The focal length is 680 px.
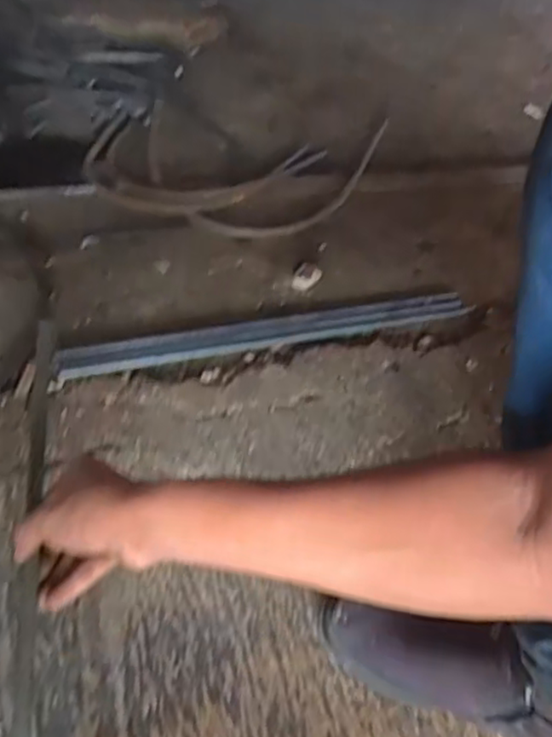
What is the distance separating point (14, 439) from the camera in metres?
0.69

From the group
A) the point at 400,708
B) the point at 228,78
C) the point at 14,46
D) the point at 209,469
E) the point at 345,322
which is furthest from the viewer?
the point at 228,78

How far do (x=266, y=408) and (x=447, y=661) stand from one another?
1.082 feet

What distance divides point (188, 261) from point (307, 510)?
1.877 feet

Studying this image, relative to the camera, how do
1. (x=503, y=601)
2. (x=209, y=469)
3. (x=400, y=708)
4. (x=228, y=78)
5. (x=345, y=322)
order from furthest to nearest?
(x=228, y=78) → (x=345, y=322) → (x=209, y=469) → (x=400, y=708) → (x=503, y=601)

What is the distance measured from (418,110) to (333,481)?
1.19 metres

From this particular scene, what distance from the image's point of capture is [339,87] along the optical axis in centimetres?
148.8

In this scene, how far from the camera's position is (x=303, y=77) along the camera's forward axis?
4.895ft

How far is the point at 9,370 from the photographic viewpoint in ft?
2.55

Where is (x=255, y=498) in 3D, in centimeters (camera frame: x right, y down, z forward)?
(-1.2, 7.7, 39.8)

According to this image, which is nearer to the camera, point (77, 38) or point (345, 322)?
point (345, 322)

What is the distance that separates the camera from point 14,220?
0.94 m

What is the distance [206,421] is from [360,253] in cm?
38.5

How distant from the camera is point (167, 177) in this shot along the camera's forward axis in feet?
3.46

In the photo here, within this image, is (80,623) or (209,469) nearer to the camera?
(80,623)

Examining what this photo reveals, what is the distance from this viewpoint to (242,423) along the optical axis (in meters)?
0.73

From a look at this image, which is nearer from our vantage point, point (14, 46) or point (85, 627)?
point (85, 627)

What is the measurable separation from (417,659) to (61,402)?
1.457ft

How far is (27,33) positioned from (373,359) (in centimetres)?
100.7

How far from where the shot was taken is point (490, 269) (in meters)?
0.93

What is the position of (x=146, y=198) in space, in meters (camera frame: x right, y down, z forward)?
(-0.177, -0.231, 0.949)

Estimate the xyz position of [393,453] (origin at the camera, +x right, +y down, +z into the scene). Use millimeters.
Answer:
(124, 89, 706)

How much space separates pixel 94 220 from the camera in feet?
3.14
